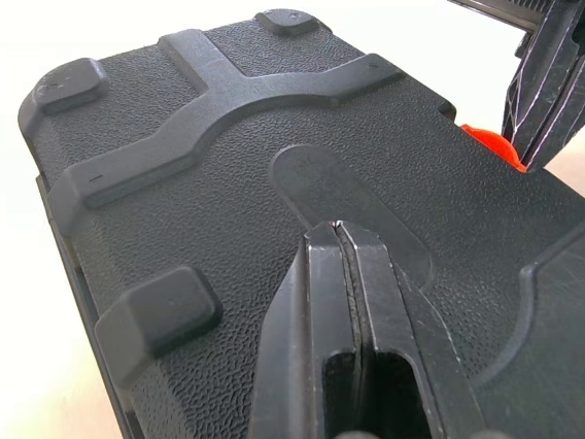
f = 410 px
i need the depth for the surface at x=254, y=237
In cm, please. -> It's roughly 11.5 cm from the lens.
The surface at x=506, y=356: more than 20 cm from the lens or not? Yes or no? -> No
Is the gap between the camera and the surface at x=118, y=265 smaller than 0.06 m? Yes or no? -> No
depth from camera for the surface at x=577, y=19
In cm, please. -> 13.7 cm, roughly.
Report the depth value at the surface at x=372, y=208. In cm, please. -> 11.9 cm.
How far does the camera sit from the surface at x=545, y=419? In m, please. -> 0.088 m, roughly.
